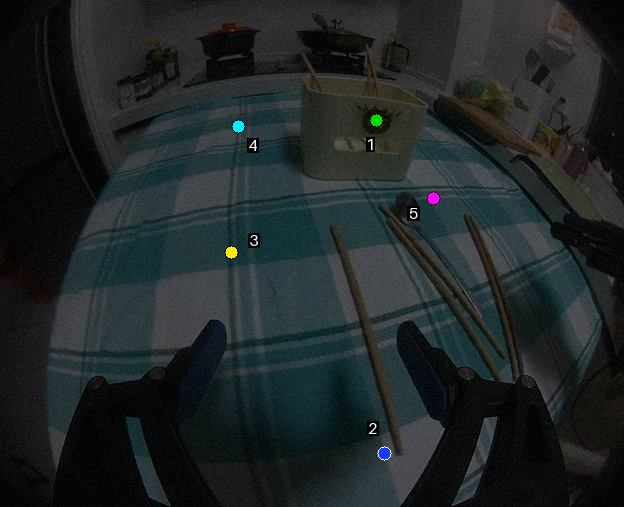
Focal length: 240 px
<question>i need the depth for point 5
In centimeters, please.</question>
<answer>31.3 cm.</answer>
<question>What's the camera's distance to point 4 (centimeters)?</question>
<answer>43.0 cm.</answer>
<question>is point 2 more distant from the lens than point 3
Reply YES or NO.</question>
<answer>NO.</answer>
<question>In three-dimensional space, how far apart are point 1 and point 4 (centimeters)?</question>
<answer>31.5 cm.</answer>
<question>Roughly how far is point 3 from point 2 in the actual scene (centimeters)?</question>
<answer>22.8 cm.</answer>
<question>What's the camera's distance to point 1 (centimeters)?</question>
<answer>24.6 cm.</answer>
